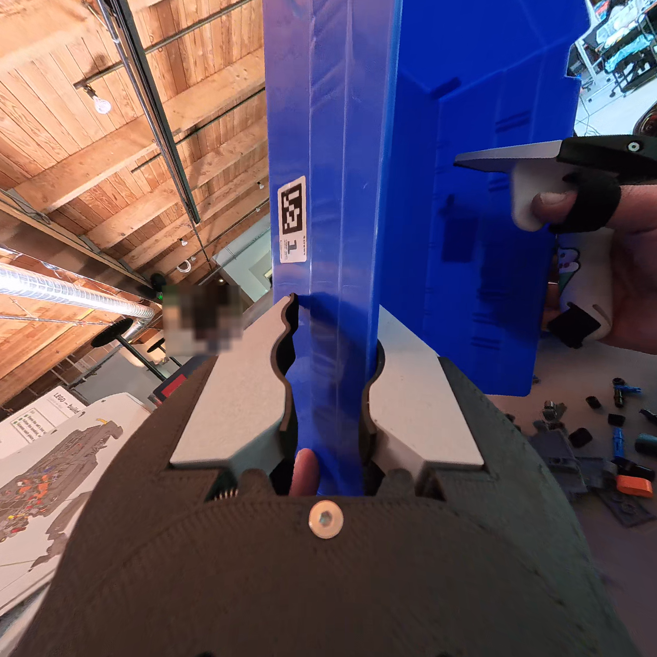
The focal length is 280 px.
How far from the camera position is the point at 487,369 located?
24.1 centimetres

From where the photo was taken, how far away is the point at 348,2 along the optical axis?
3.54 inches

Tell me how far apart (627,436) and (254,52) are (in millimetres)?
4723

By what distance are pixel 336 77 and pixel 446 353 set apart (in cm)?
22.4

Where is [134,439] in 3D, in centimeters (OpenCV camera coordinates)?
(-4.7, 2.7, 6.7)

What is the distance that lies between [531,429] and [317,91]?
1.004 feet

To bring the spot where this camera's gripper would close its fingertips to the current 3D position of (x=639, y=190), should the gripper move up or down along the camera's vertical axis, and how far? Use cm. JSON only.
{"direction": "up", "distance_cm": 6.4}

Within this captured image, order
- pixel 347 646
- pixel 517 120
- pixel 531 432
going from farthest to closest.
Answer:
pixel 531 432
pixel 517 120
pixel 347 646

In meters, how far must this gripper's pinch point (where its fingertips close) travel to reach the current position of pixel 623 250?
0.20

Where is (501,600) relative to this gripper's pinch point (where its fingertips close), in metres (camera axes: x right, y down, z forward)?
(0.025, 0.055, -0.111)

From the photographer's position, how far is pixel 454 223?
9.71 inches

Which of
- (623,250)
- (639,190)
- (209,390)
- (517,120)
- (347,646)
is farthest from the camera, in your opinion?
(517,120)

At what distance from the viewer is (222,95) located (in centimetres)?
319.0

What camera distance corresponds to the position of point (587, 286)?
19.5cm

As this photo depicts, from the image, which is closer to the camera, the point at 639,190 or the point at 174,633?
the point at 174,633

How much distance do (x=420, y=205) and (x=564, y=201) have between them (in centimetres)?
10.1

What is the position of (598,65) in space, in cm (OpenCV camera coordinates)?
(375.1, -365.1, 382.2)

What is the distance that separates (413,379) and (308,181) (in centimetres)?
9.6

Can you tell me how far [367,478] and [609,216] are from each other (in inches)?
8.19

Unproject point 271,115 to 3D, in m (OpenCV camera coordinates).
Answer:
(-0.029, -0.110, 0.142)

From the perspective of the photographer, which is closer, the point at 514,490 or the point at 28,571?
the point at 514,490

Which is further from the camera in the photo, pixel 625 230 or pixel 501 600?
pixel 625 230

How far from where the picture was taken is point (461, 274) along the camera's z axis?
0.812 feet

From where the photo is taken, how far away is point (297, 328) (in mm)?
132

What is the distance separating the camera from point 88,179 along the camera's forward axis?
2768 mm

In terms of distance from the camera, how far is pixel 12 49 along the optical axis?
1.64 meters

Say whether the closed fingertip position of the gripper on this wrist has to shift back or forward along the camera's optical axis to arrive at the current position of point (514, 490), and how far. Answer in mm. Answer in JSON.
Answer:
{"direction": "back", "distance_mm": 95}
